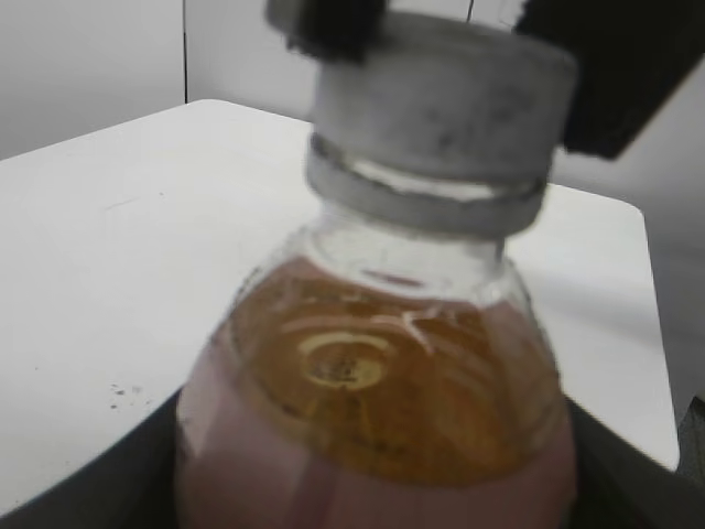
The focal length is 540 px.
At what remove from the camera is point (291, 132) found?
26.77 inches

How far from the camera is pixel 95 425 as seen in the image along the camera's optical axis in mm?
269

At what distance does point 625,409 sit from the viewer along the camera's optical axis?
12.67 inches

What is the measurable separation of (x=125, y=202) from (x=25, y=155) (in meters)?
0.14

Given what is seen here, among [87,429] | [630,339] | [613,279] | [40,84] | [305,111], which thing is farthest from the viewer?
[305,111]

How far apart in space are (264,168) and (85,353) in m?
0.30

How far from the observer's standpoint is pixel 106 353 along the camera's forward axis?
0.31 metres

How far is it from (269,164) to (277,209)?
10.6cm

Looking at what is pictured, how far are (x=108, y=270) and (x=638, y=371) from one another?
36.3 cm

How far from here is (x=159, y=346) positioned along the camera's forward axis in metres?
0.32

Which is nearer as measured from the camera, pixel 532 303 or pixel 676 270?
pixel 532 303

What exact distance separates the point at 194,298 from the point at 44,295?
0.09 meters

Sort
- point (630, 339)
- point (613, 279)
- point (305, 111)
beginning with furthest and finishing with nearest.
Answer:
point (305, 111)
point (613, 279)
point (630, 339)

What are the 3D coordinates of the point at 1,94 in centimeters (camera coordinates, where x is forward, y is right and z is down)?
(57.1, -36.7, -15.9)

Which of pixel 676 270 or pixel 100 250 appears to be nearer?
pixel 100 250

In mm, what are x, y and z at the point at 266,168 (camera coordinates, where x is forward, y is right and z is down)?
(574, -92, -83)

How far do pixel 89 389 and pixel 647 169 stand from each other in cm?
57.8

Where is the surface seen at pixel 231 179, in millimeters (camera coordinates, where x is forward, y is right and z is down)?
(541, -120, -67)

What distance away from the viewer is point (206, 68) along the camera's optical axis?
767 millimetres

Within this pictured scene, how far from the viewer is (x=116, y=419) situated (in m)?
0.27

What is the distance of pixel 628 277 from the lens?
1.501 ft

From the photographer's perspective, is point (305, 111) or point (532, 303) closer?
point (532, 303)

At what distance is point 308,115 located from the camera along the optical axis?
0.73 meters
